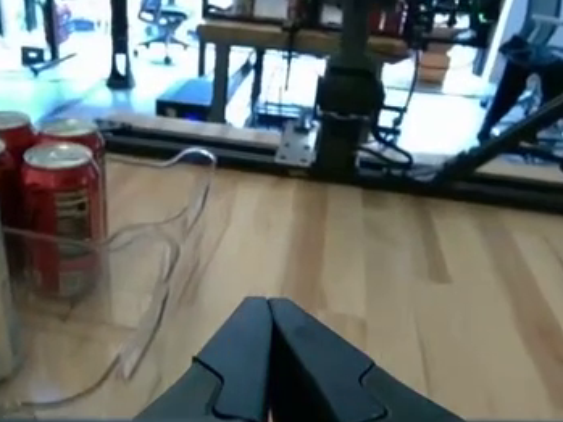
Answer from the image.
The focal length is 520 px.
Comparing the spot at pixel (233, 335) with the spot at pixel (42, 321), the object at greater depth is the spot at pixel (42, 321).
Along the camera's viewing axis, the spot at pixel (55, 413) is 34 cm out.
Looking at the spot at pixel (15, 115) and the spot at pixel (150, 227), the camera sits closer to the spot at pixel (15, 115).
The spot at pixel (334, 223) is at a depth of 63 cm.
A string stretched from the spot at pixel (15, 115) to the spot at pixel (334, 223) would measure 37 cm.
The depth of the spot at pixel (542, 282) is 57 cm.
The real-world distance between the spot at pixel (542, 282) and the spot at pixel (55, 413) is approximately 48 cm.
